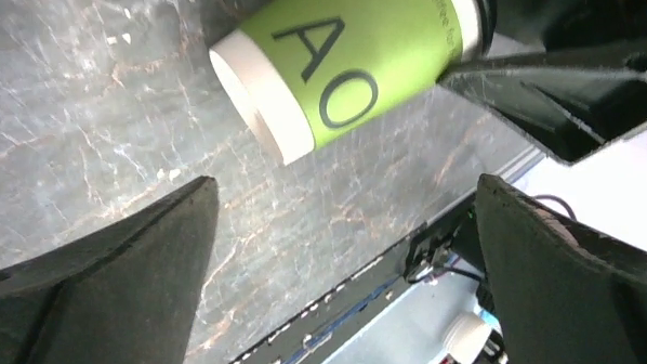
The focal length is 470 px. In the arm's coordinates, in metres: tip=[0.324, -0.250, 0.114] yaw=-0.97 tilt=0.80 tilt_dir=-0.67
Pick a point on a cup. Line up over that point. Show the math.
Cup: pixel (351, 44)
Where the gripper would land: (178, 60)
Error right in the image: about 0.045 m
Error up in the image: about 0.015 m
Image right, in the arm's axes = (cos(yaw), sin(yaw)) = (cos(-0.97), sin(-0.97)) = (0.565, -0.825)
Image up, in the arm's axes = (-sin(yaw), cos(yaw)) = (0.825, 0.565)
Move = error right * image right + error up * image up = 0.045 * (0.565, -0.825) + 0.015 * (0.825, 0.565) = (0.038, -0.029) m
New position = tip + move = (0.324, -0.250) + (0.038, -0.029) = (0.362, -0.279) m
Distance to move = sqrt(0.038^2 + (-0.029)^2) = 0.048 m
Lined up before moving (within 0.02 m)? 0.048 >= 0.02, so no
